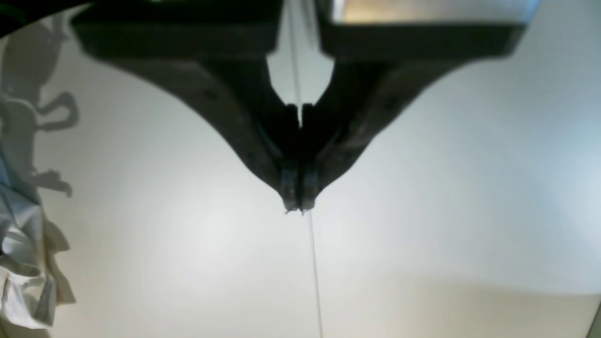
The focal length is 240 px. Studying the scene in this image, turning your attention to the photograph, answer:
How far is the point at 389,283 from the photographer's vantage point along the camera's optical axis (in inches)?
12.40

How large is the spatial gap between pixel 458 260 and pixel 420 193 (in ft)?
0.303

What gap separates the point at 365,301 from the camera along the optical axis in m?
0.326

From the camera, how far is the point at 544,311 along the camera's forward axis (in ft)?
0.968

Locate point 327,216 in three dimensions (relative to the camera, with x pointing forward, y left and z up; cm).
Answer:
(30.3, -3.5, -6.3)

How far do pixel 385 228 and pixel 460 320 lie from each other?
0.484ft

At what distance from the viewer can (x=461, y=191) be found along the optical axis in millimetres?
278

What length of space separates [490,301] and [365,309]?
0.482 ft

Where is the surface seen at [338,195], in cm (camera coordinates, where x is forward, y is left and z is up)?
(29.5, -4.8, -3.5)

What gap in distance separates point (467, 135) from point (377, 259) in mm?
175

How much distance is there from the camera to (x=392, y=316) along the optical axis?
32.6 centimetres

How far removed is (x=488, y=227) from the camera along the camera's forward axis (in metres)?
0.284

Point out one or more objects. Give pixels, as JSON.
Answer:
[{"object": "t-shirt", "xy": [23, 263]}]

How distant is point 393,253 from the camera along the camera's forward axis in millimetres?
305

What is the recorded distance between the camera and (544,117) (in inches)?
9.91
